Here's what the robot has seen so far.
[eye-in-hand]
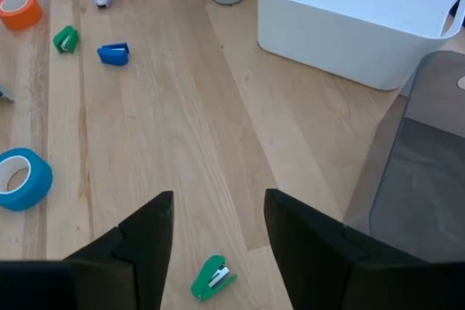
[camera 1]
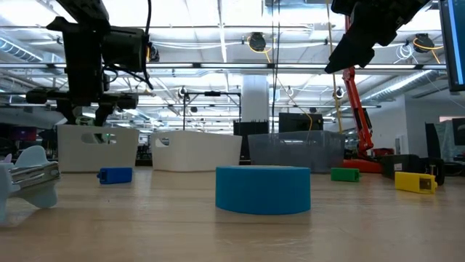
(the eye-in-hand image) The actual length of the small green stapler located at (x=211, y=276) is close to 0.036 m.
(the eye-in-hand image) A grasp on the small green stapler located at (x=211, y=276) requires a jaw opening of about 0.023 m.
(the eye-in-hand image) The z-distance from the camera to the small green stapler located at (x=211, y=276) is 0.240 m.
